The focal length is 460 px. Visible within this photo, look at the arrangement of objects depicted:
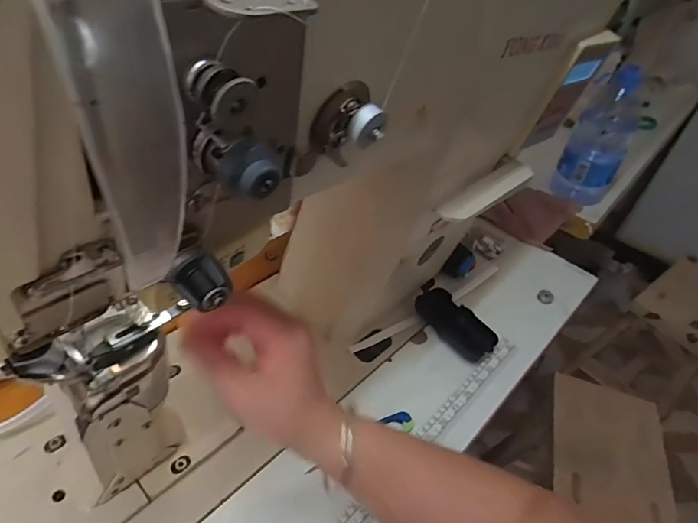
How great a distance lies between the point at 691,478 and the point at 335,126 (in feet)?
5.002

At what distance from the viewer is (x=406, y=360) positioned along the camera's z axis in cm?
59.1

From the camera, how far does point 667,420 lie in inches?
52.54

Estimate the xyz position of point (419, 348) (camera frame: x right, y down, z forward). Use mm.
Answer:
(91, 111, 585)

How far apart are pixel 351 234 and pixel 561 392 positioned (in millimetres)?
614

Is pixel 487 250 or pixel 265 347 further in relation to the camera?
pixel 487 250

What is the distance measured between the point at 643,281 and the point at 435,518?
178.9 centimetres

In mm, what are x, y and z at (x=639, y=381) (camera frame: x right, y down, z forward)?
(881, 364, 1384)

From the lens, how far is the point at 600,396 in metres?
0.823

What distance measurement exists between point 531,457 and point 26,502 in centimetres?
98.5

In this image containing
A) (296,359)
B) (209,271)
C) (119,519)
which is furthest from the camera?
(119,519)

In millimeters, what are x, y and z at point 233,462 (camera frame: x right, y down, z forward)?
(-110, 192, 435)

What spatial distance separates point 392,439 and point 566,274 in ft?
1.487

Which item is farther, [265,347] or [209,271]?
[265,347]

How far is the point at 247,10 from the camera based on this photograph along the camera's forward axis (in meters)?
0.136

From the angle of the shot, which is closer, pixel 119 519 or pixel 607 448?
pixel 119 519

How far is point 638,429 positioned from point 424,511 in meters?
0.627

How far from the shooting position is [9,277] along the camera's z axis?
155 millimetres

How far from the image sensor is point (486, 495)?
1.091ft

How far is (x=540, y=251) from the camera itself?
0.713 m

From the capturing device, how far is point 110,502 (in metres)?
0.383

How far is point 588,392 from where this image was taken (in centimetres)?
83.4

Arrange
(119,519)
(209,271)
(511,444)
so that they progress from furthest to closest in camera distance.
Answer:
(511,444), (119,519), (209,271)
